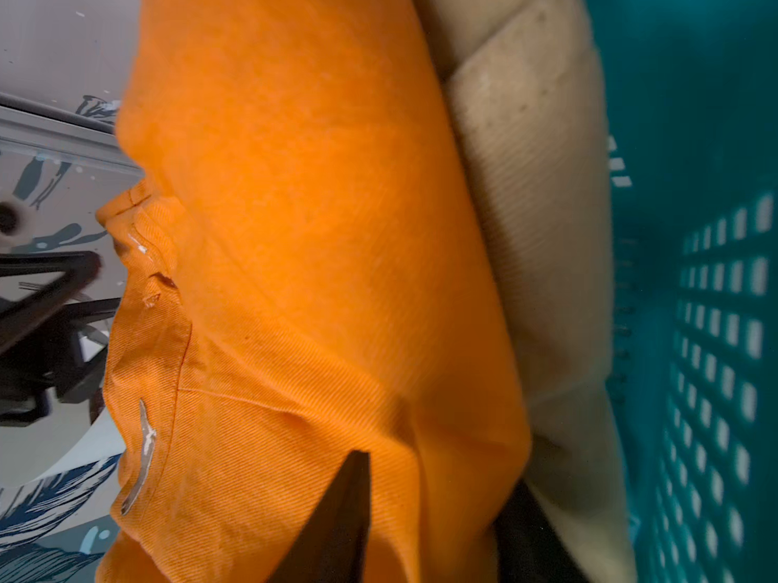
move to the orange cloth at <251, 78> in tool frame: 3.5 cm to the left; 8.8 cm up; 1.8 cm forward
